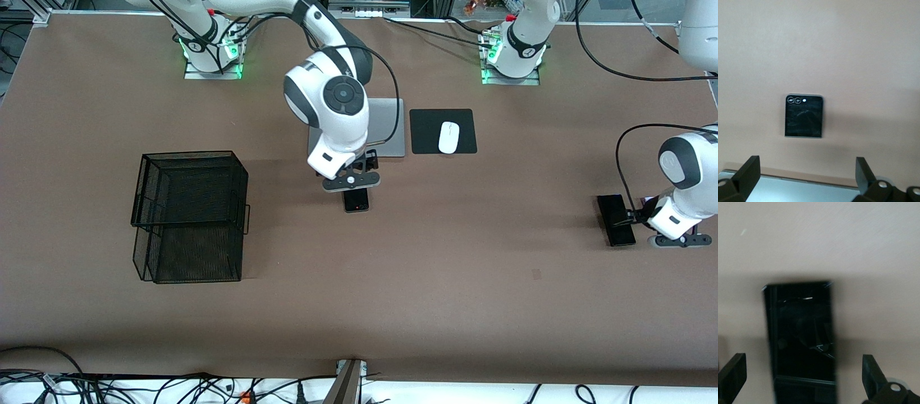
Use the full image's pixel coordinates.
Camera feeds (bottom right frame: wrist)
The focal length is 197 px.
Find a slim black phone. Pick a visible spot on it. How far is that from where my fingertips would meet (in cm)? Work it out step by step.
Where the fingertips would meet: pixel (804, 358), depth ≈ 16.4 cm
Slim black phone: pixel (800, 338), depth ≈ 19.8 cm
Forward = object depth − fingertip depth = 19.8 − 16.4 = 3.4 cm
Right of the fingertips ≈ -0.6 cm
Down from the fingertips ≈ -0.8 cm
Distance = √(forward² + right² + down²) = √(3.4² + (-0.6)² + (-0.8)²) = 3.5 cm
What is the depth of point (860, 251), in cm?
19.7
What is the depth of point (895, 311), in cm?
20.4
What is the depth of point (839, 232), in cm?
19.5
